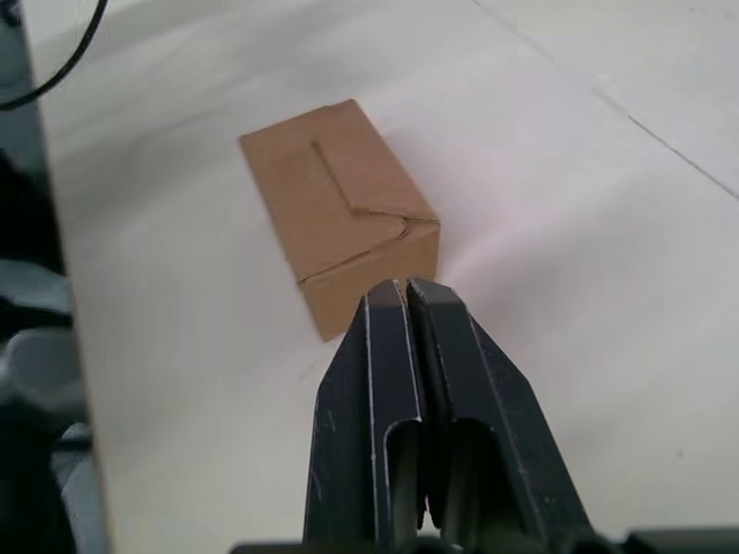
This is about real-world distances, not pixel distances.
Query: Next, the distance between pixel (446, 416) and pixel (560, 57). Answer in a sentence.
Result: I get 15.1 inches.
Query: How far is pixel (480, 283) from me, looking through this camera? Answer in a sentence.
Result: I'd say 9.9 inches.
Query: Estimate how far from the lens pixel (588, 72) is. Tell me briefly.
Result: Around 13.7 inches.
Query: what is distance of pixel (89, 311) to the camera
Tell me briefly.
Result: Close to 10.7 inches.
Query: farther from camera: pixel (557, 241) than pixel (560, 57)? Reply YES or NO.
Result: NO
Query: Find the distance between pixel (446, 416) and the camera. Tell me briefly.
Result: About 2.4 inches.
Query: In this picture, how far from the camera is pixel (336, 146)? Answer in a sentence.
Result: Its depth is about 9.3 inches.
